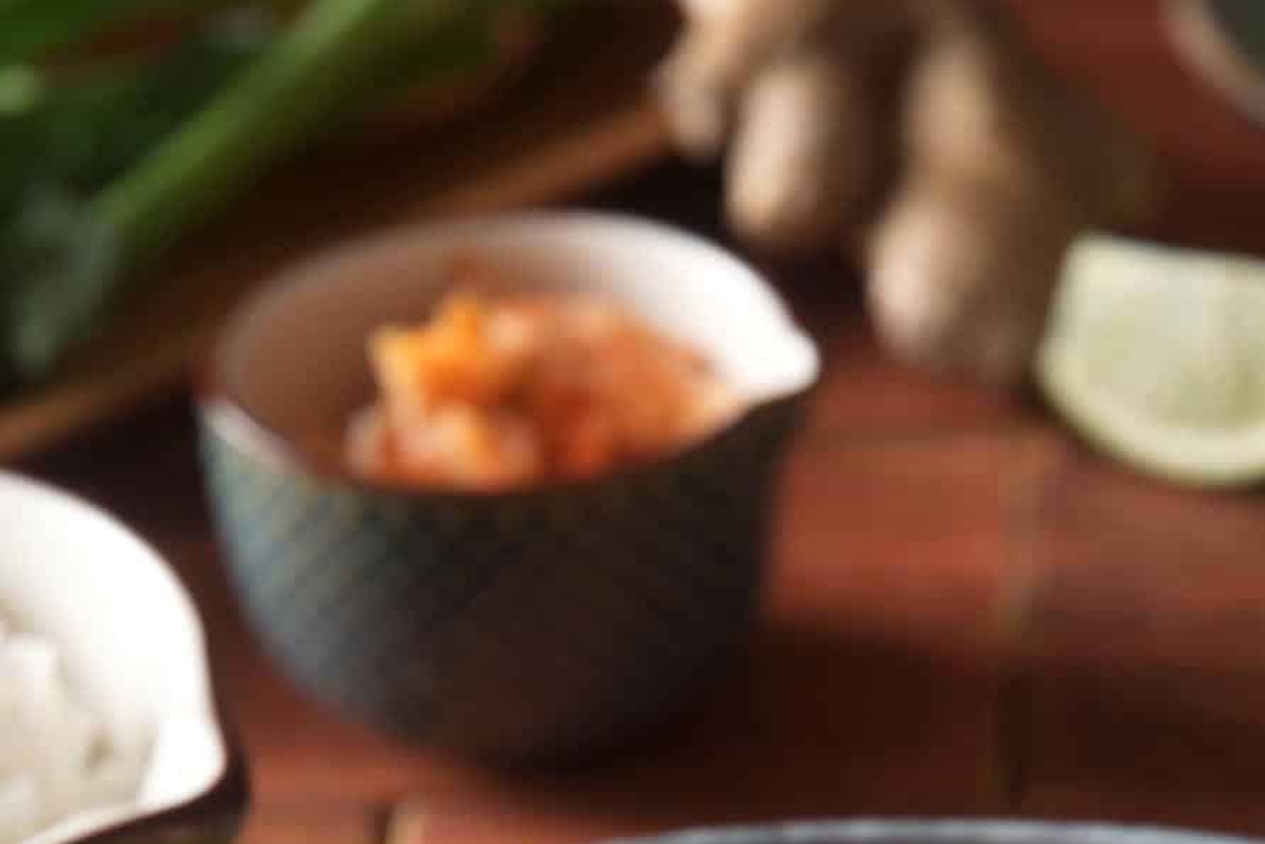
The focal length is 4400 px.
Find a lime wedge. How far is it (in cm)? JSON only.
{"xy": [1203, 362], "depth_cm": 74.0}
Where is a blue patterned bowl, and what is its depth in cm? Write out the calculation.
Position in the image: (501, 561)
Opposite edges: (220, 525), (772, 478)
Apparent span = √((772 - 220)² + (525 - 478)²) = 554 px
True span ≈ 8.3 cm
Depth = focal length × true span / apparent span = 4400 × 8.3 / 554 = 65.9 cm
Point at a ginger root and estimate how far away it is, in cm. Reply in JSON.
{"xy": [891, 126], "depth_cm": 79.0}
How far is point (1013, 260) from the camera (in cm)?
75.8
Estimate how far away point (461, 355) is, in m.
0.68
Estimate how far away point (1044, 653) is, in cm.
69.6
